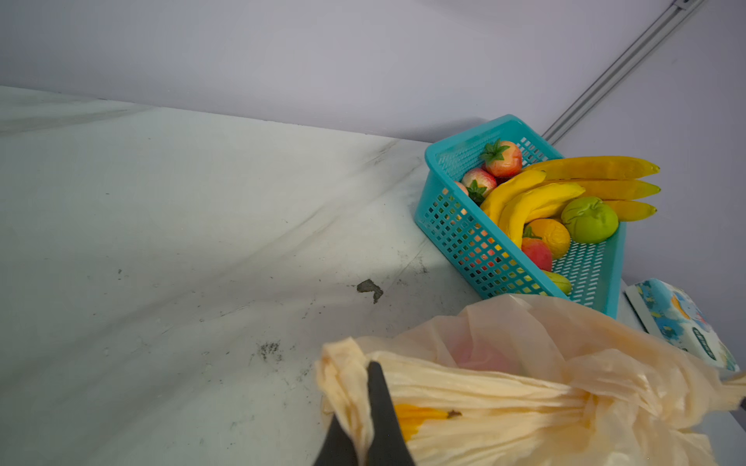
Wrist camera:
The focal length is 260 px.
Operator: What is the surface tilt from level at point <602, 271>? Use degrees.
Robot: 77
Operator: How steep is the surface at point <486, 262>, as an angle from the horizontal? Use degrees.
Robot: 77
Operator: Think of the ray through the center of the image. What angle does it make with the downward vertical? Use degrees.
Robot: 43
